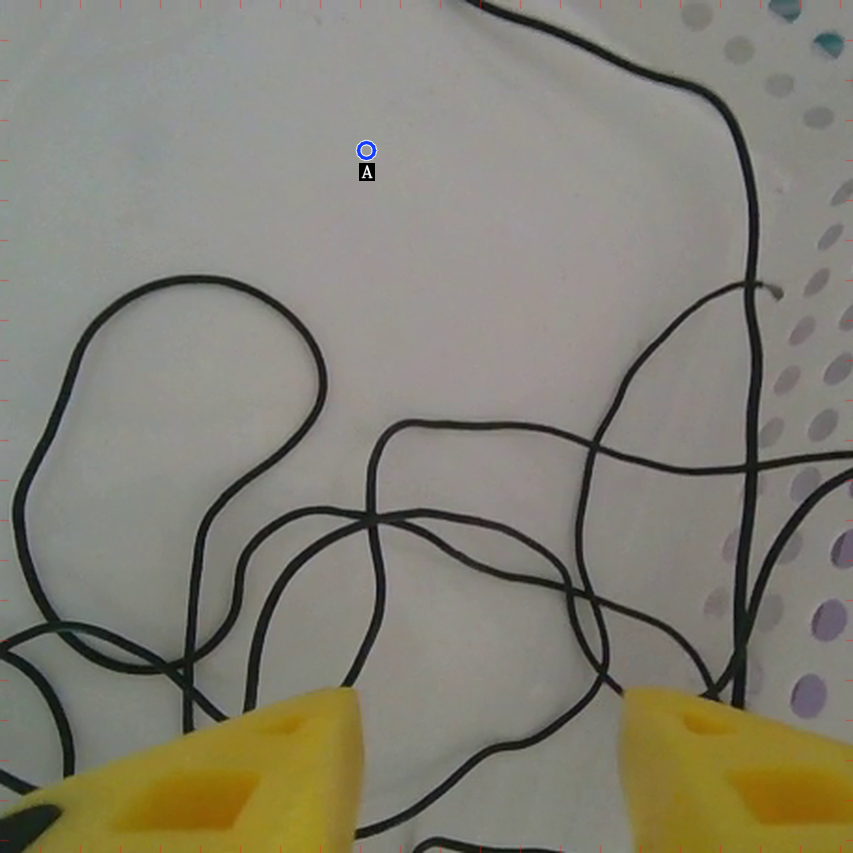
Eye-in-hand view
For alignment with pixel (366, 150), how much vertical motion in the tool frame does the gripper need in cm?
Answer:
6.1 centimeters up relative to the gripper axis.
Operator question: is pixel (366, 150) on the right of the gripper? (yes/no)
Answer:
No.
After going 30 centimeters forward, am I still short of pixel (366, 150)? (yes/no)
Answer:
No.
